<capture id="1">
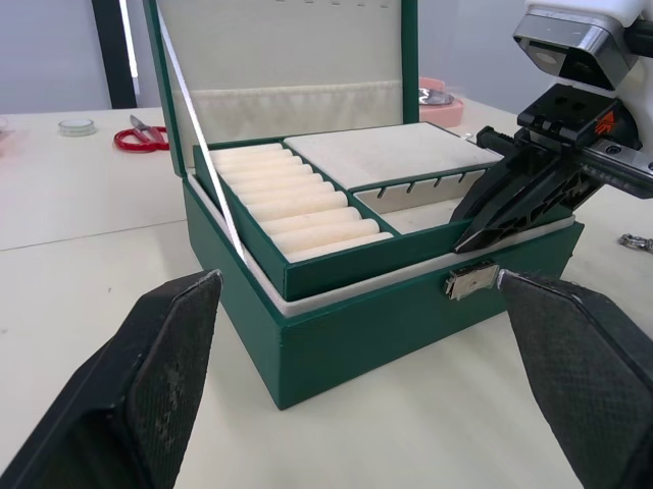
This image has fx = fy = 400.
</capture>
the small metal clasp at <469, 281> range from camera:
21.6 cm
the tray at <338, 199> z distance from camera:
23.7 cm
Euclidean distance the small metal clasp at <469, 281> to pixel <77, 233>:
29.8 cm
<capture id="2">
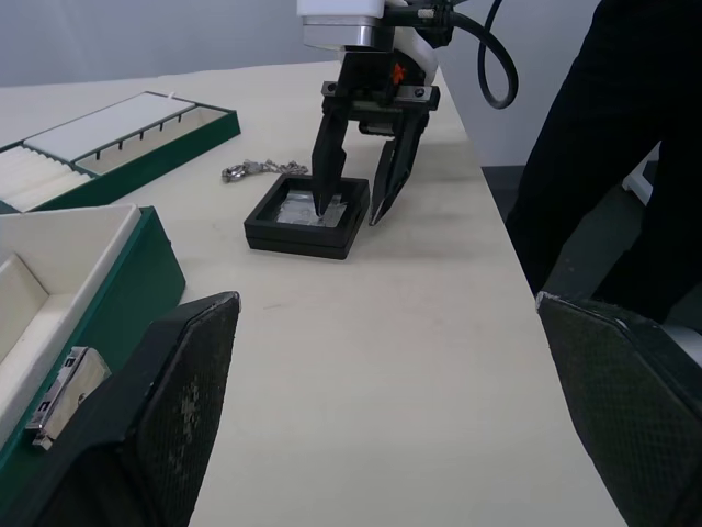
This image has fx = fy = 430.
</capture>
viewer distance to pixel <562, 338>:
8.8 cm
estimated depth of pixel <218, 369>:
8.5 cm
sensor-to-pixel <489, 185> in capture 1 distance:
22.5 cm
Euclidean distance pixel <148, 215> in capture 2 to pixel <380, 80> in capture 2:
15.0 cm
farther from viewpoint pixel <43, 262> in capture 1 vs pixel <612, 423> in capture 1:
Pixel <43, 262> in capture 1
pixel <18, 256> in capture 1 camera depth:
29.2 cm
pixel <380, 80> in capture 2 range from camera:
25.3 cm
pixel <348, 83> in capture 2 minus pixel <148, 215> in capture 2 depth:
4.1 cm
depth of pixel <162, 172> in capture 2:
38.1 cm
